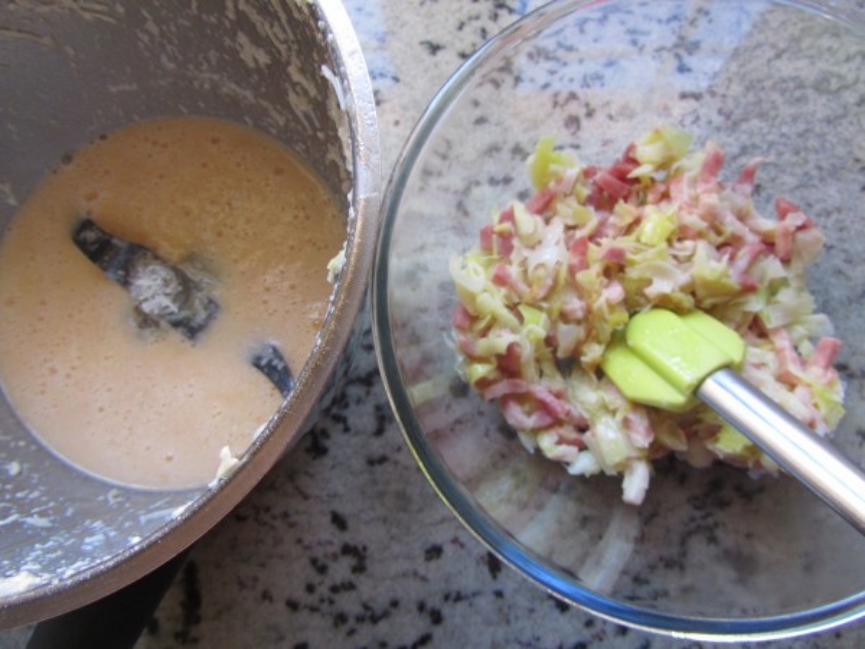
Q1. Could you tell me the width of the leek and bacon mixture @ column 624, row 273?
A1. 14.8 cm

Q2. Looking at the picture, what's the actual width of the spatula head @ column 669, row 356?
A2. 5.6 cm

Q3. open gripper how much for the bacon piece @ column 524, row 417?
A3. 0.8 cm

Q4. How far from the camera would you say the leek and bacon mixture @ column 624, row 273 is?
A4. 54.0 cm

